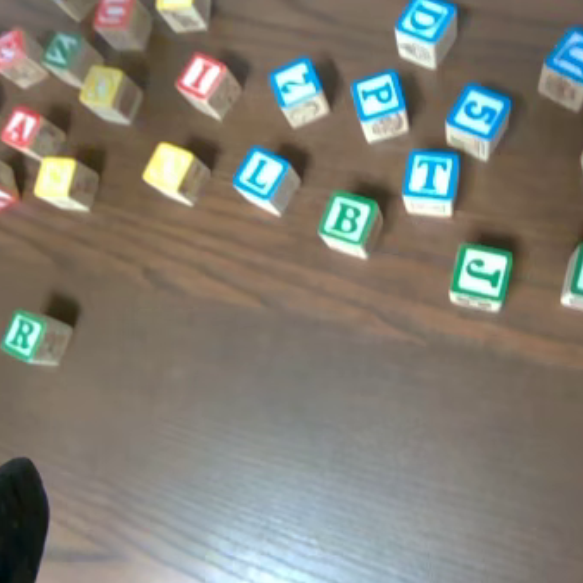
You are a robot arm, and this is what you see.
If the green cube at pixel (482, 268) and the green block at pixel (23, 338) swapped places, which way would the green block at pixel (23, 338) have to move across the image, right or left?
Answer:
right
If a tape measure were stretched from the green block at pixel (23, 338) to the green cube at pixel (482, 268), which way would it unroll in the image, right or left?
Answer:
right
